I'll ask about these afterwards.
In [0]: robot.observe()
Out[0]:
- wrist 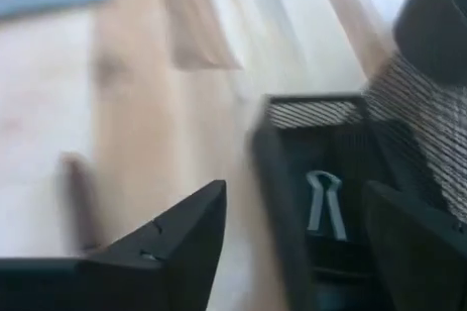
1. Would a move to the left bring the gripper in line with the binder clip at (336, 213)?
No.
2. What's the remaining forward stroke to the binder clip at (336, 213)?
0.044 metres.
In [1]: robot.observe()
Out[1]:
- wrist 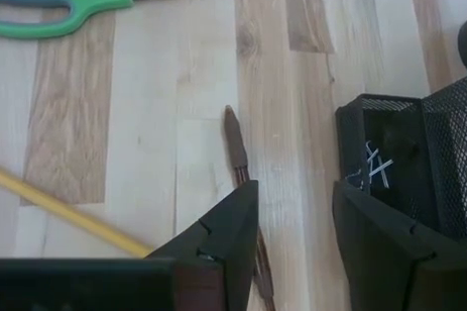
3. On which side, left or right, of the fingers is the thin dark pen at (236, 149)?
Left.
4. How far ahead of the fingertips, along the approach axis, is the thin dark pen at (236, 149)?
0.117 metres.
